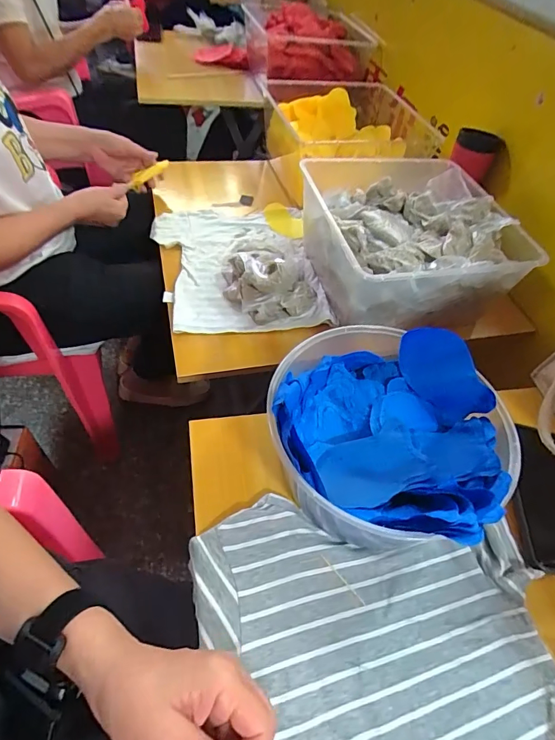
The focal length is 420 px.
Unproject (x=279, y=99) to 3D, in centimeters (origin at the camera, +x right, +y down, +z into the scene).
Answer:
(0.5, -64.9, 101.5)

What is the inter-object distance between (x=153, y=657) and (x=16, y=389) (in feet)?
3.393

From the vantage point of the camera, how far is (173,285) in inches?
27.16

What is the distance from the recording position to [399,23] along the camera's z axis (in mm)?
987

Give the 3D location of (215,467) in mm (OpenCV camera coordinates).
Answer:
(-66, 104, 452)

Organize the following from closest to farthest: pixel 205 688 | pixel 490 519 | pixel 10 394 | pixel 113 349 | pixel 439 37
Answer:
pixel 205 688, pixel 490 519, pixel 439 37, pixel 10 394, pixel 113 349

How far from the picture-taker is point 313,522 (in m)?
0.411

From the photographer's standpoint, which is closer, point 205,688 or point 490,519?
point 205,688

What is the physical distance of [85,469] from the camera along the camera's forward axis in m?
1.002

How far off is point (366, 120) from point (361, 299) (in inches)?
30.87

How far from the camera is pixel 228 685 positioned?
26.3 cm

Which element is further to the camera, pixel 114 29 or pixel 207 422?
pixel 114 29

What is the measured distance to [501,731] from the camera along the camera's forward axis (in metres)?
0.331

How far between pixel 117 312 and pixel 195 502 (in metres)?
0.414

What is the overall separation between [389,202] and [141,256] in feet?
1.453

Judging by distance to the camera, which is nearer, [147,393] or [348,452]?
[348,452]

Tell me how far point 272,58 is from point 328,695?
1290mm

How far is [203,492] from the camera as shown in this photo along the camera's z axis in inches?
17.24

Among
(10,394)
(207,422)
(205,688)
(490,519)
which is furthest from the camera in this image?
(10,394)

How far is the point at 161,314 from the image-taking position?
0.722 meters

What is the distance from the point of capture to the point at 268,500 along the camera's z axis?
417mm

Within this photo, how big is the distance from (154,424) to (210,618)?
0.753 m

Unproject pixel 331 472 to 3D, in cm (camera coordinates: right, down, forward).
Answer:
(5.2, 9.9, 40.5)
